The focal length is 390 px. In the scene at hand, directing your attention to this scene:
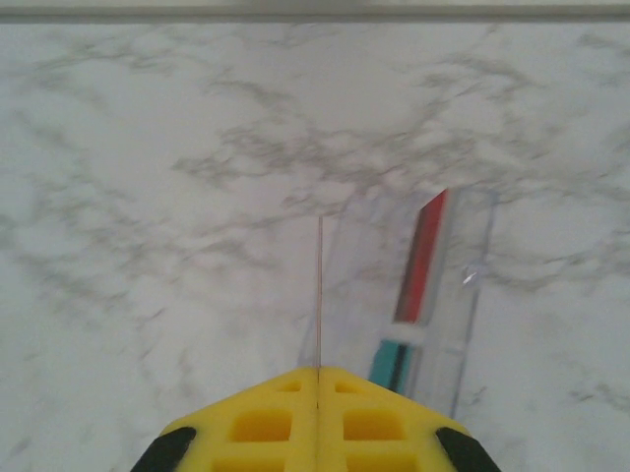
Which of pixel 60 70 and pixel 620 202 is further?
pixel 60 70

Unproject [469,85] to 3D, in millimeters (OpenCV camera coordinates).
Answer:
(146, -146, 365)

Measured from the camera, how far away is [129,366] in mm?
330

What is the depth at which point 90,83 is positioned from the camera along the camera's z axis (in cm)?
41.0

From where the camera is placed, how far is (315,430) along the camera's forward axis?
6.3 centimetres

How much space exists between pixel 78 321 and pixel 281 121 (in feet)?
0.858

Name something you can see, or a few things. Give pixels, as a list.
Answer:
- clear rack [462,295]

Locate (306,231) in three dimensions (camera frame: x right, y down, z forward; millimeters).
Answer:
(-7, -7, 345)

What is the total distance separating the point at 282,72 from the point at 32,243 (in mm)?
294

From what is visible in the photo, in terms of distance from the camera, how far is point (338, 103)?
0.374 metres

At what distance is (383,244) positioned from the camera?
0.335 meters

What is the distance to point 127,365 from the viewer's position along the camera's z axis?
0.330 meters

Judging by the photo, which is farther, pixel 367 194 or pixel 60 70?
pixel 60 70

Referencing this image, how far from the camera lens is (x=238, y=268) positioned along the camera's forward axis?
34.2 cm

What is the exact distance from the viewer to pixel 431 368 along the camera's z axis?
0.223m

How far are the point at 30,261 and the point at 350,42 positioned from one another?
37.8 centimetres

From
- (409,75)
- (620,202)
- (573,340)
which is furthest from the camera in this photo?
(409,75)

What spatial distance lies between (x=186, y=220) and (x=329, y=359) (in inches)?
7.06
